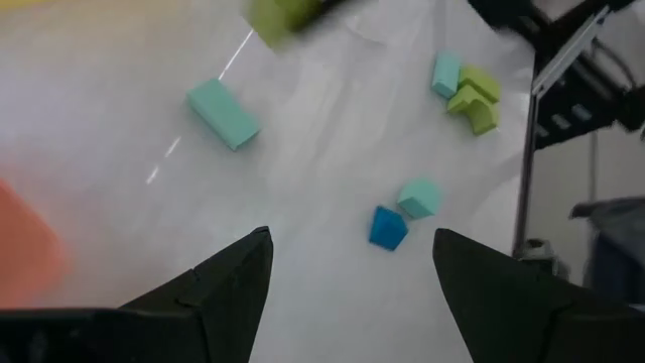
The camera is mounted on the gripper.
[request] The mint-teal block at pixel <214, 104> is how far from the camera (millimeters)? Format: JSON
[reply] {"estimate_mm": 269}
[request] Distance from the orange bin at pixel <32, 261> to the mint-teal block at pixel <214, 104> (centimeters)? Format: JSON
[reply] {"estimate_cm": 16.2}
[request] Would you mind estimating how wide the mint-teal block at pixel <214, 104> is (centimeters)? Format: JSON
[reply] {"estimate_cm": 3.0}
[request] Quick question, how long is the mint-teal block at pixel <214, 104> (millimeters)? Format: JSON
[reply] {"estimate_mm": 59}
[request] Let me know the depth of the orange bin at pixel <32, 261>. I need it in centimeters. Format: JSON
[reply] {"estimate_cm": 20.7}
